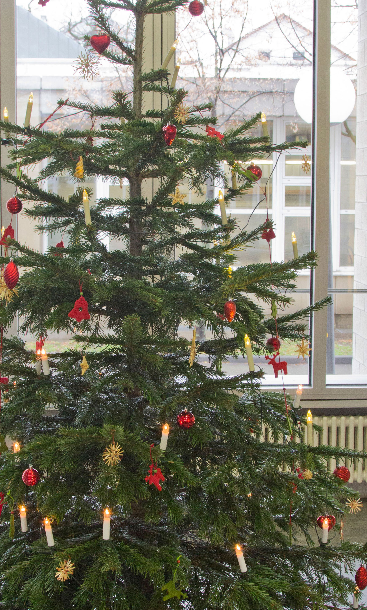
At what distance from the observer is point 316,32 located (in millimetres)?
4498

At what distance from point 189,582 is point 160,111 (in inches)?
51.0

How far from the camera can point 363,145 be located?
15.3 ft

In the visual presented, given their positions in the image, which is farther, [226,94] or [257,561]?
[226,94]

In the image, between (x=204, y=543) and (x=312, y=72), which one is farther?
(x=312, y=72)

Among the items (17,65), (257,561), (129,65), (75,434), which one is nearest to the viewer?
(75,434)

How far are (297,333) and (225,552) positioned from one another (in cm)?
66

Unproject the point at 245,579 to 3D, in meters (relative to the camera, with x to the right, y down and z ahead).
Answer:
(0.16, 0.71, 2.07)

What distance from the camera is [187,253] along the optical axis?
92.6 inches

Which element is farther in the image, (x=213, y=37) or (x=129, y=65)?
(x=213, y=37)

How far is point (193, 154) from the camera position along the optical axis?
7.16 feet

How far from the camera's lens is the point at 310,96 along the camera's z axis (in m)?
4.54

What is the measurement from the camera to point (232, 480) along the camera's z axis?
2070 mm

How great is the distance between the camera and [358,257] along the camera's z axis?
4.63 meters

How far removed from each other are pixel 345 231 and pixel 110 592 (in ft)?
10.2

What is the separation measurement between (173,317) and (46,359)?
359mm

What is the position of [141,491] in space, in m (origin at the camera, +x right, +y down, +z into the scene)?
(-0.10, 0.45, 1.93)

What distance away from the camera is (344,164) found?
15.2 feet

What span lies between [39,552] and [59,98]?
290cm

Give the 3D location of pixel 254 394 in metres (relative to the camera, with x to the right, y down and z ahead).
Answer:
(0.20, 0.26, 2.35)

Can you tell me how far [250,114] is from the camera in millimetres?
4572

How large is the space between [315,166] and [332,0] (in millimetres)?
898

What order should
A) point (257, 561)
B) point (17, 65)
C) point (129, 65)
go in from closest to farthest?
point (257, 561) → point (129, 65) → point (17, 65)
